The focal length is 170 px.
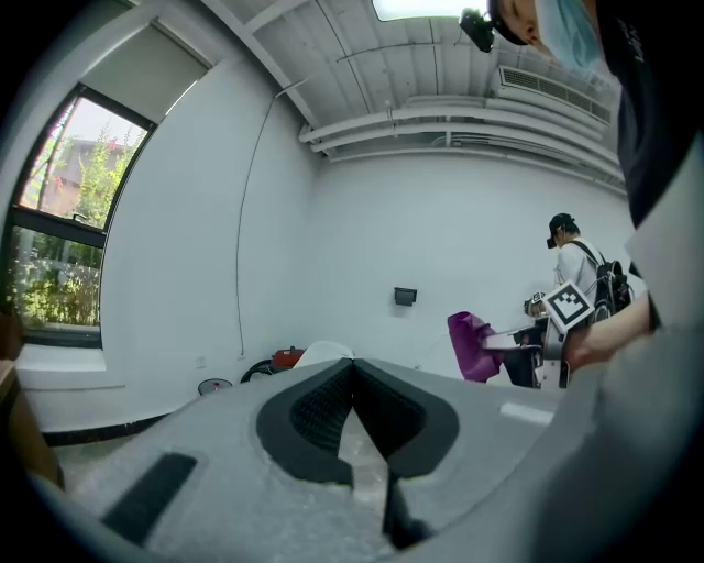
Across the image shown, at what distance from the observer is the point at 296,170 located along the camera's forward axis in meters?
1.501

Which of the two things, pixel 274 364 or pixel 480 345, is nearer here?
pixel 480 345

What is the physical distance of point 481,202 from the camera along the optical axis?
3.936 ft

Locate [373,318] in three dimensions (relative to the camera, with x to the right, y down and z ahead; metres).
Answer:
(0.178, 0.347, 1.419)

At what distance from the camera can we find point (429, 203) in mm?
1365

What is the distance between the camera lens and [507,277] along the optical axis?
3.472 ft

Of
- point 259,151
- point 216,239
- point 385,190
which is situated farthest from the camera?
point 385,190

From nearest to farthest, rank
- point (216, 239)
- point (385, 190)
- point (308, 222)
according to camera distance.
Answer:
point (216, 239)
point (385, 190)
point (308, 222)

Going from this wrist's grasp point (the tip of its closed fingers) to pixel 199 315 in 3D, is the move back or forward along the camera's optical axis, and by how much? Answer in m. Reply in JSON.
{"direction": "forward", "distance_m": 0.706}

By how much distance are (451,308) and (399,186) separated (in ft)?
4.040

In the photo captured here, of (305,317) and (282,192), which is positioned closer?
(282,192)

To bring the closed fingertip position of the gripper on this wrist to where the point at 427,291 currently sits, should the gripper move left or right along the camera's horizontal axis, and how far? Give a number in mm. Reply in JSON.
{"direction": "right", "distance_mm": 601}

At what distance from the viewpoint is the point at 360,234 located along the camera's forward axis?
1.559 m

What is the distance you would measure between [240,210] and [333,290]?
3.440 ft

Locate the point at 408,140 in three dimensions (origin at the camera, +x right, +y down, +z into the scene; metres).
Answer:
(0.610, -1.524, 1.456)

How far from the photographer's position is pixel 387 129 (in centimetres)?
124.0

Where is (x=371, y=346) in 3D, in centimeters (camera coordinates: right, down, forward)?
(16.0, 60.1, 139.1)

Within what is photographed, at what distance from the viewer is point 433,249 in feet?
4.290

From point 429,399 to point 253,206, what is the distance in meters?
1.483

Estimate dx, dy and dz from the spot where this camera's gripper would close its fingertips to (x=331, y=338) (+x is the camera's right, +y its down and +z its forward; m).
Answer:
(-0.213, 0.518, 1.422)

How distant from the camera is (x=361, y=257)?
60.14 inches

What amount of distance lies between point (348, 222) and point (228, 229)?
42.17 inches

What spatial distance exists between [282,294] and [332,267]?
55.8cm

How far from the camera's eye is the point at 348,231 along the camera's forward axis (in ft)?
5.284

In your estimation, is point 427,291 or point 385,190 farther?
point 385,190

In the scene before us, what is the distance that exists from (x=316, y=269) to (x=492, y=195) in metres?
1.870

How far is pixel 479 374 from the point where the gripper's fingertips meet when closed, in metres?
0.260
